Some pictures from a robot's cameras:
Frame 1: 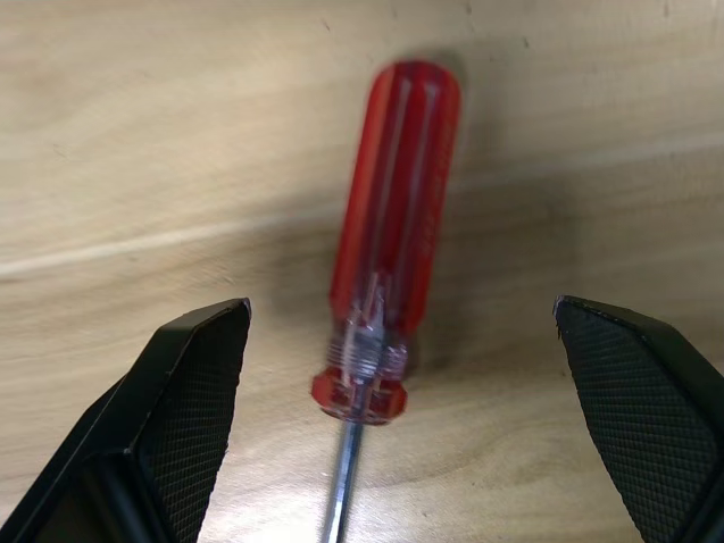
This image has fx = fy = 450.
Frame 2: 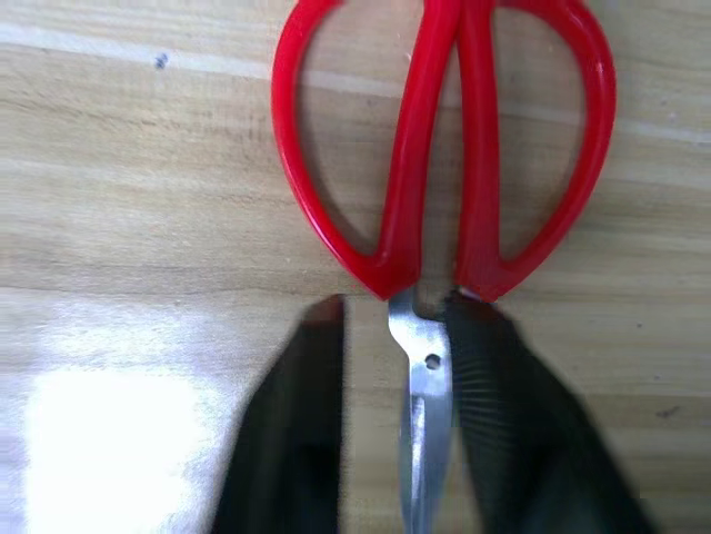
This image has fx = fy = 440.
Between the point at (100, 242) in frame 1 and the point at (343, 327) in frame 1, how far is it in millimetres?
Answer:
About 76 mm.
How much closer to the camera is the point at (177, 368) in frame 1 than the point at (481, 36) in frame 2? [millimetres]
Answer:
49 mm.
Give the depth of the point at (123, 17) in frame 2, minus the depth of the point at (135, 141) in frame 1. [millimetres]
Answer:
-21 mm.
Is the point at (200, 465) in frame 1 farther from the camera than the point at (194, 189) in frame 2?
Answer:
No.
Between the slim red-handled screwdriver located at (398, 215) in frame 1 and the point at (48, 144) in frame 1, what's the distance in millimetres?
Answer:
About 107 mm.
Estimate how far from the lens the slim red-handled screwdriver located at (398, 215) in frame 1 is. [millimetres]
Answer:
About 107 mm.
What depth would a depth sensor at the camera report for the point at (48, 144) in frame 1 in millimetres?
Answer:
About 132 mm.
